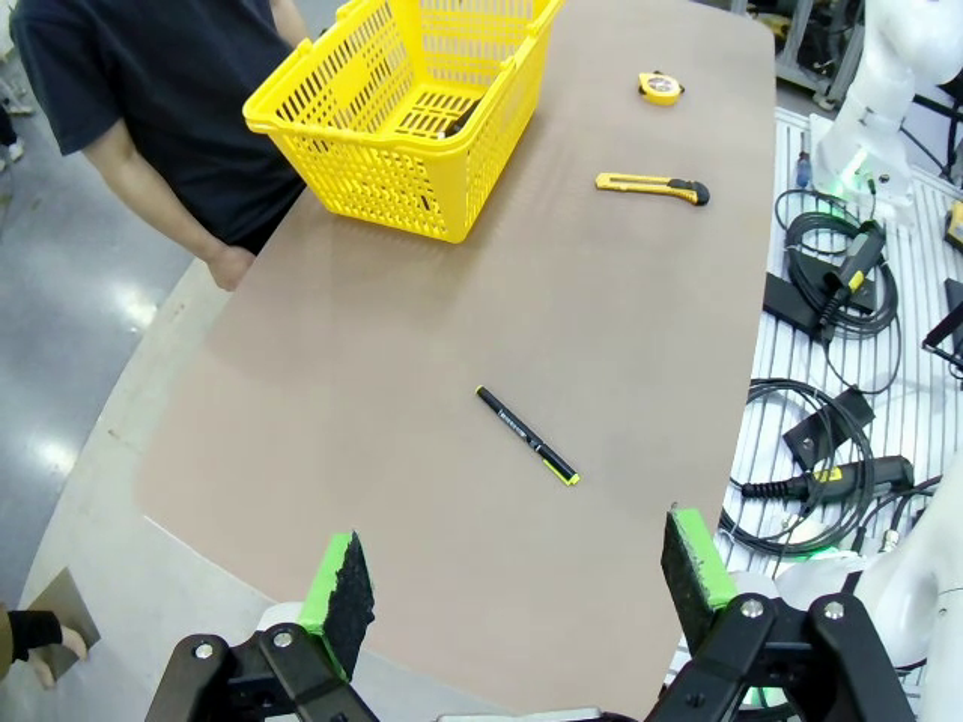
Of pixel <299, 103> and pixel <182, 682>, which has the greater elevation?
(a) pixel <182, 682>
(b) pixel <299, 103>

a

